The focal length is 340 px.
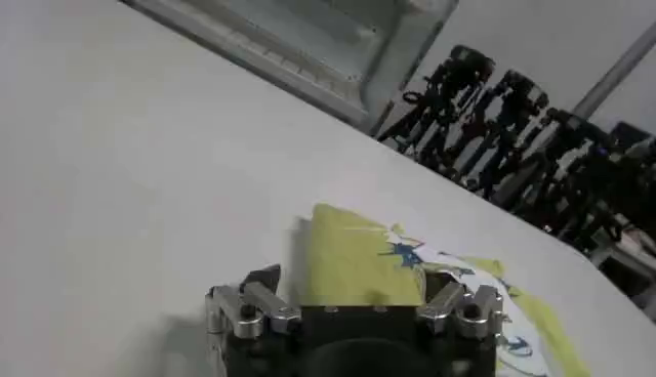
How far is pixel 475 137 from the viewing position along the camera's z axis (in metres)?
1.225

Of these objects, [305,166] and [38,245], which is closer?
[38,245]

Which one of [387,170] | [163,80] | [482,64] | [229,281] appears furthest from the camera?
[482,64]

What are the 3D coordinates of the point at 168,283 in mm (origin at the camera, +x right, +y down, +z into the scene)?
(-87, 49, 183)

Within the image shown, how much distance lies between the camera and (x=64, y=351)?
0.440ft

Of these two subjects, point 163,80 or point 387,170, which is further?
point 387,170

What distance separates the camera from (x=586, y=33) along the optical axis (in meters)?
1.538

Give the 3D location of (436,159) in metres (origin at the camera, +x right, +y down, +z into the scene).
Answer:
(0.405, -0.128, 1.279)

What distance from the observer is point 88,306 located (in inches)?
5.98

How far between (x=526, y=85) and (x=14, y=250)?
139.5 centimetres

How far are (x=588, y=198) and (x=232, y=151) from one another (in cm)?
157.9

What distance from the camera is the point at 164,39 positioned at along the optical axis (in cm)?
48.5

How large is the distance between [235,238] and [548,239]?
2.319ft

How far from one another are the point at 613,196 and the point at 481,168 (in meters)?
0.519

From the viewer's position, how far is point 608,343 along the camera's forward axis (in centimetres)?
42.7

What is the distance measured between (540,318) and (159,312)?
1.086 feet

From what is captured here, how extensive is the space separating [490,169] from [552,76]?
0.653m

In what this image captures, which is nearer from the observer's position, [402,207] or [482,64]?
[402,207]

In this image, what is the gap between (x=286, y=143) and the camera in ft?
1.346

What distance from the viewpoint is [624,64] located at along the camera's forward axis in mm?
1601

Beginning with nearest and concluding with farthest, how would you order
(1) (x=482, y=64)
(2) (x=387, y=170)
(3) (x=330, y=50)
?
(2) (x=387, y=170) → (1) (x=482, y=64) → (3) (x=330, y=50)

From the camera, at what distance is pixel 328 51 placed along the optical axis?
1.338 m

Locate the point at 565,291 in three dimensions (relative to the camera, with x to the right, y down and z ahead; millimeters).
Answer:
(354, 147, 502)
